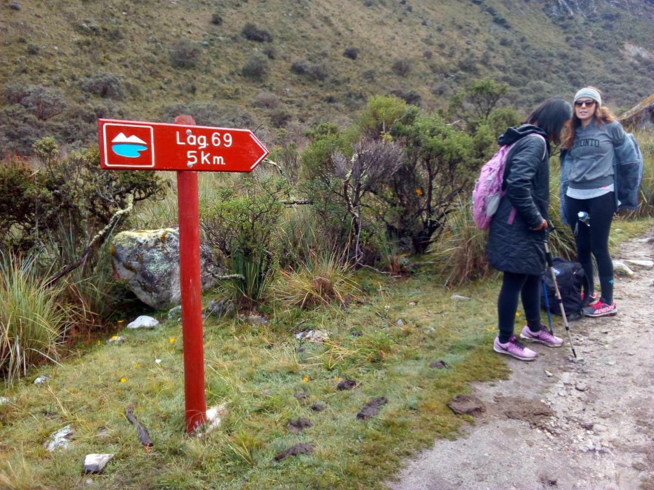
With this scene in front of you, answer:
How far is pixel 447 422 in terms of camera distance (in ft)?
9.47

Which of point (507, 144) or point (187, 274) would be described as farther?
point (507, 144)

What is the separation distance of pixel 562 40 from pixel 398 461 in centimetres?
4705

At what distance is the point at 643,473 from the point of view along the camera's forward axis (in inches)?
95.3

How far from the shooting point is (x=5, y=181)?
5164mm

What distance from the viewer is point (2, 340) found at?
403 centimetres

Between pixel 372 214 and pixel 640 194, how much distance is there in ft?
16.1

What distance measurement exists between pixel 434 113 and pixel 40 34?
2520 cm

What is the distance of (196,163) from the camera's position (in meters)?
2.50

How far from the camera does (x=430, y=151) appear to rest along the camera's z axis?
228 inches

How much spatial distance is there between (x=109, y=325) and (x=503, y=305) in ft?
13.2

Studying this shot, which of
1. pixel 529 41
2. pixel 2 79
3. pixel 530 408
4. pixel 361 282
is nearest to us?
pixel 530 408

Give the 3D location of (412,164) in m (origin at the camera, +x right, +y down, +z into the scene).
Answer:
(1.03, -0.97, 5.90)

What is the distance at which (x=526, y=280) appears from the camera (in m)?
3.66

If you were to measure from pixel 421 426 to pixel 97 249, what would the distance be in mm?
4404

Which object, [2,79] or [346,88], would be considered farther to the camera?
[346,88]

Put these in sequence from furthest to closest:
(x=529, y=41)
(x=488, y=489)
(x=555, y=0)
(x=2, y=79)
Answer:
(x=555, y=0), (x=529, y=41), (x=2, y=79), (x=488, y=489)

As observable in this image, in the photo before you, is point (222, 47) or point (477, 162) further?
point (222, 47)

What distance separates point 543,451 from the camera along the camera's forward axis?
2643 mm

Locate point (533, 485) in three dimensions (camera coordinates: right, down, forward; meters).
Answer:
(1.01, 1.18, 2.38)

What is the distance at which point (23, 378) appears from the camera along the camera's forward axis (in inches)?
157

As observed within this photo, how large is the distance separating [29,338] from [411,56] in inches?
1359

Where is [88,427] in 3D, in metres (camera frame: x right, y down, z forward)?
(-1.46, 1.11, 2.97)
